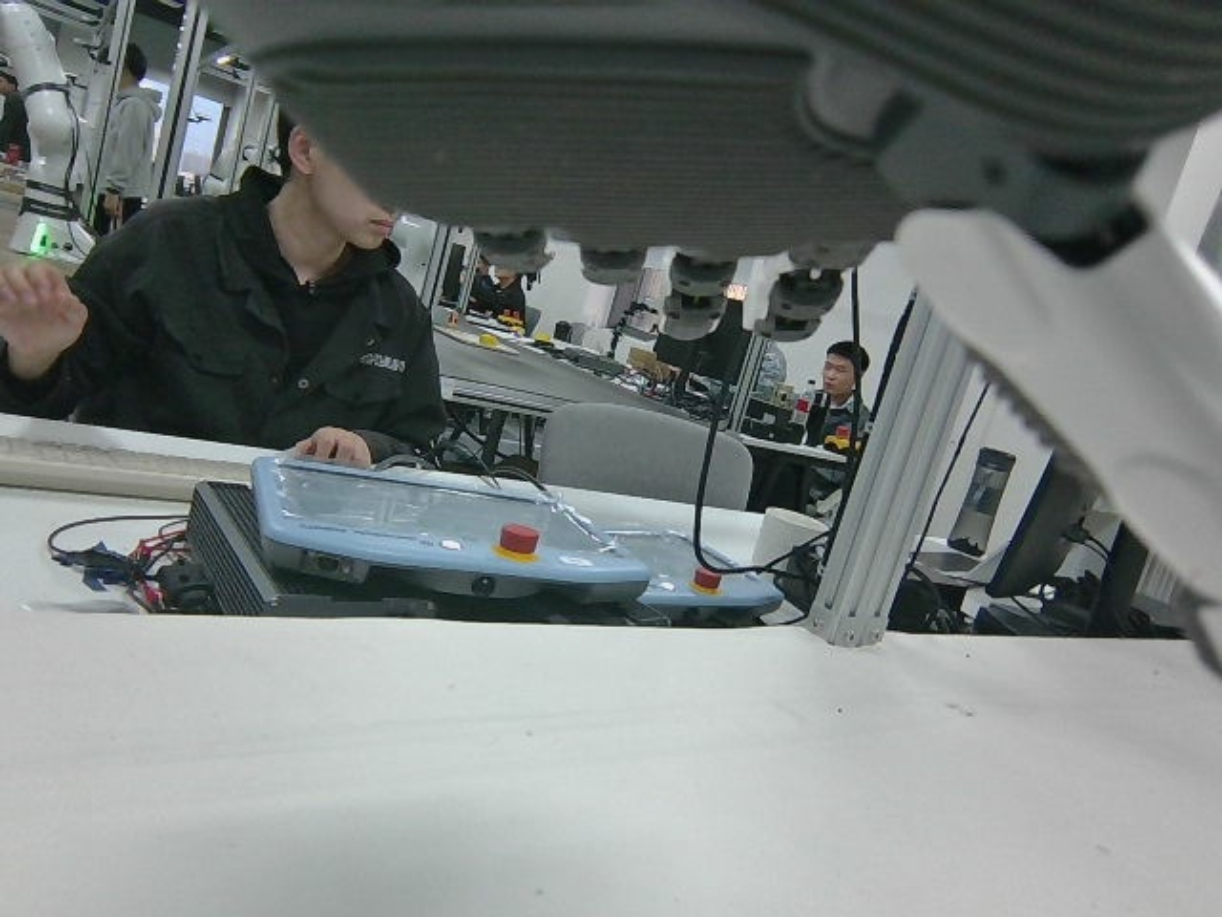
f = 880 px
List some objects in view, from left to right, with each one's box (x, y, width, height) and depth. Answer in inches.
1. white keyboard: [0, 436, 250, 65]; 31.0 in
2. gray chair: [538, 403, 214, 107]; 57.3 in
3. aluminum profile post: [808, 296, 164, 350]; 27.3 in

